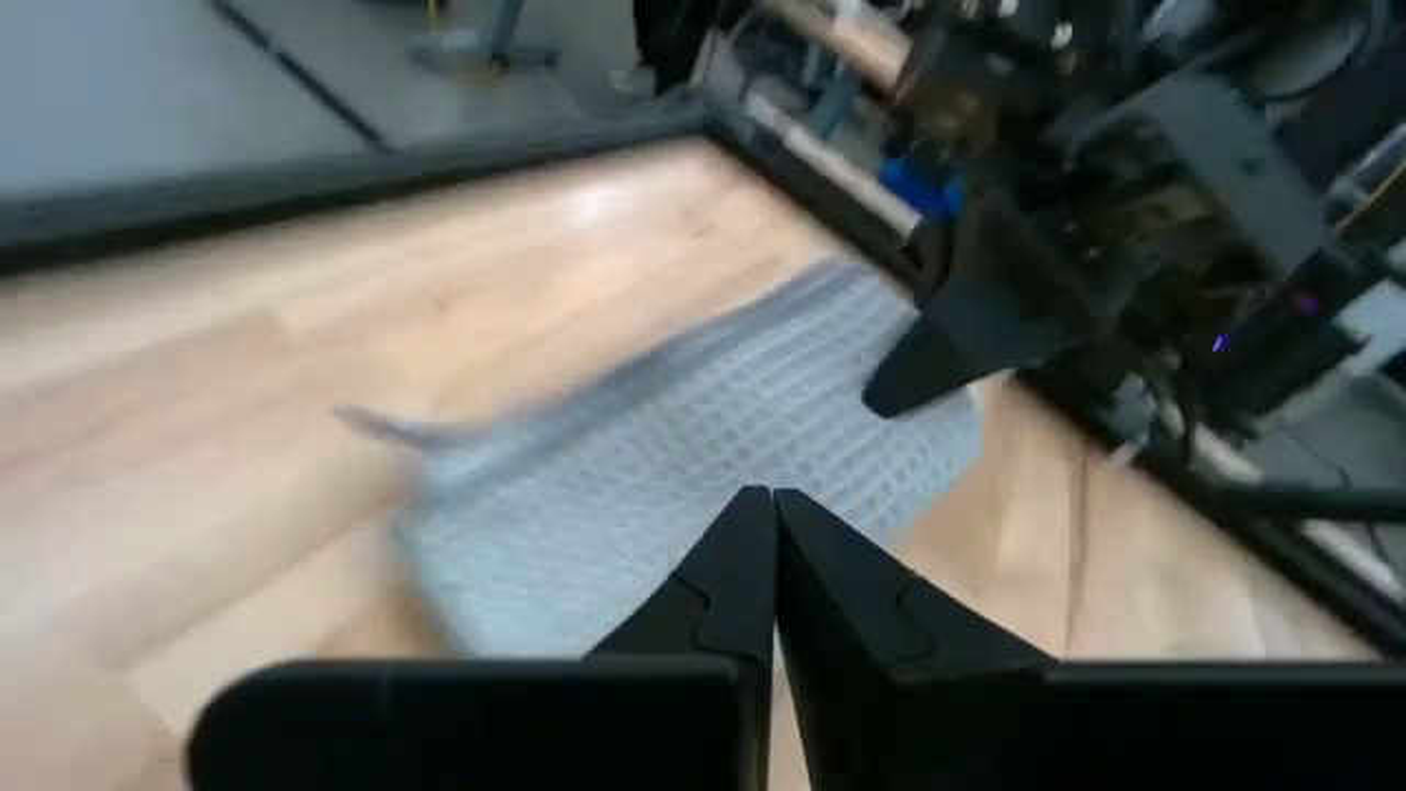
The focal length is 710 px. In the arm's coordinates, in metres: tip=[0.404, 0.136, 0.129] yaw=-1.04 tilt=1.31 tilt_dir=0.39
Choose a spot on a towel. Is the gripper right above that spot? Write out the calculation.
Towel: pixel (657, 440)
Where the gripper would land: below the image
Offset right in the image ≈ 0.007 m
Offset up in the image ≈ 0.100 m
Image right, in the arm's axes = (cos(yaw), sin(yaw)) = (cos(-1.04), sin(-1.04)) = (0.506, -0.862)
Image up, in the arm's axes = (-sin(yaw), cos(yaw)) = (0.862, 0.506)
Move = offset right × image right + offset up × image up = 0.007 × (0.506, -0.862) + 0.100 × (0.862, 0.506) = (0.090, 0.045) m
Target = tip + move = (0.404, 0.136) + (0.090, 0.045) = (0.494, 0.181) m
Distance to move = √(0.090² + 0.045²) = 0.101 m
Lined up (within 0.02 m)? 0.101 ≥ 0.02, so no
